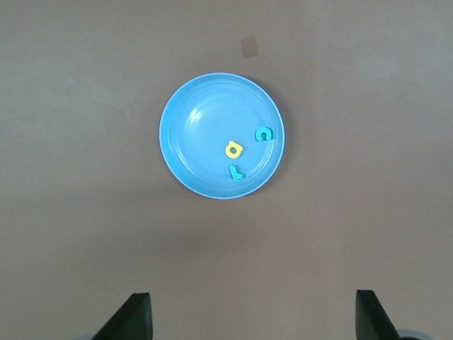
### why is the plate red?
it's actually blue

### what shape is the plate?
round

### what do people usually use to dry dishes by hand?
a dish towel

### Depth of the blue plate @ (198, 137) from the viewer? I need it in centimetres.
~56 centimetres

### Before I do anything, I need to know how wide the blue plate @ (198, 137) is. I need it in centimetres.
~20 centimetres

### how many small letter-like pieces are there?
there are three of them.

